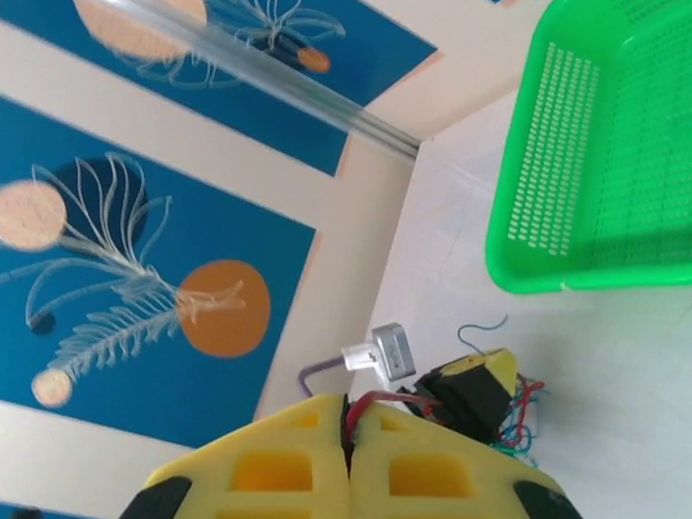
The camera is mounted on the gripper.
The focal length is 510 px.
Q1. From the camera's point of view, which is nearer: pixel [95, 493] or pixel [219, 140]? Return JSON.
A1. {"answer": "pixel [95, 493]"}

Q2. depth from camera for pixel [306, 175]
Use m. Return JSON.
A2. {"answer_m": 0.940}

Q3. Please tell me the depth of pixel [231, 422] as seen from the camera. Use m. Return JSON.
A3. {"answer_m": 0.839}

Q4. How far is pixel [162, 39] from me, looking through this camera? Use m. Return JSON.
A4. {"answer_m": 0.854}

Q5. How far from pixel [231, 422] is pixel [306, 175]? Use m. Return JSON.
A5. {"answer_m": 0.449}

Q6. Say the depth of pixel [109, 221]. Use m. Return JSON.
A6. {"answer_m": 0.790}

